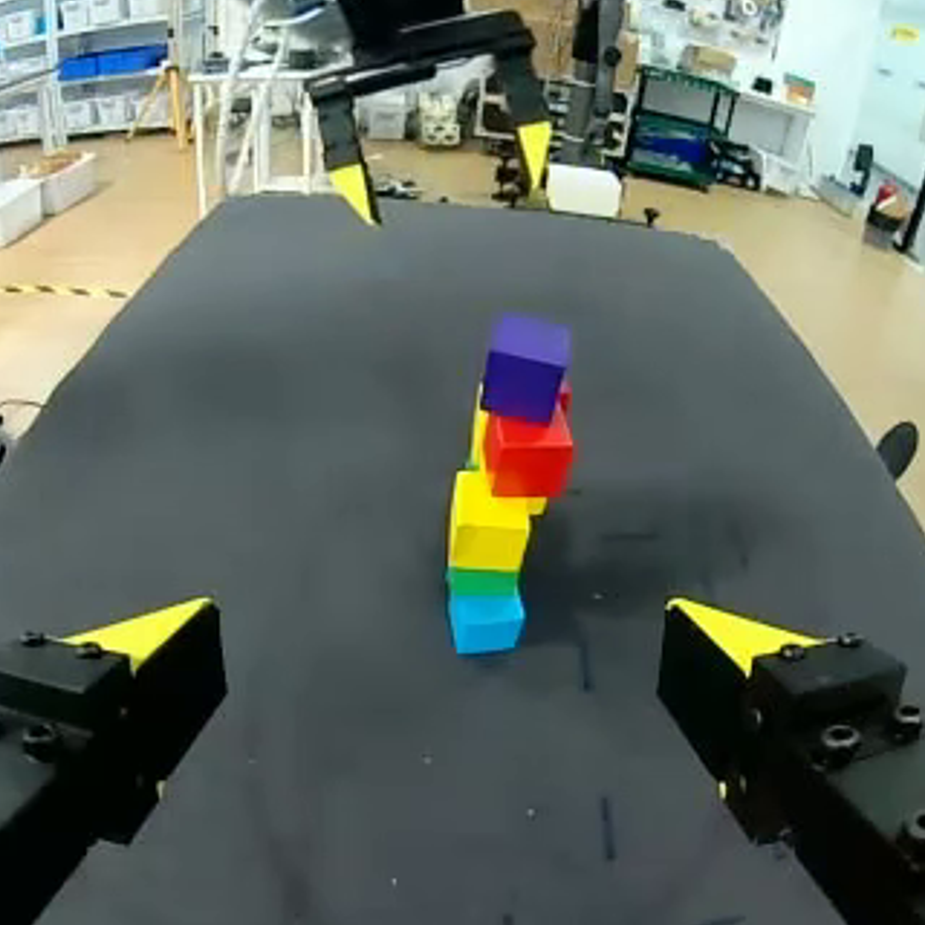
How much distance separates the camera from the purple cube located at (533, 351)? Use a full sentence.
From the lens, the purple cube located at (533, 351) is about 235 millimetres away.
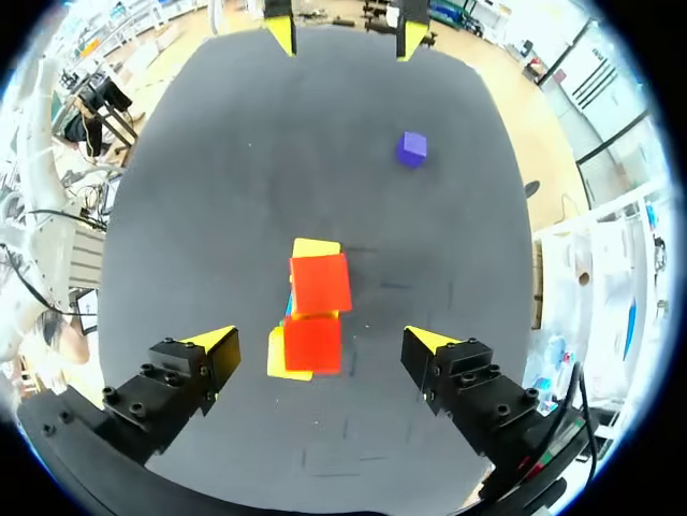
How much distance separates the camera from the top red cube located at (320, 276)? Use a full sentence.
From the lens, the top red cube located at (320, 276) is about 117 millimetres away.
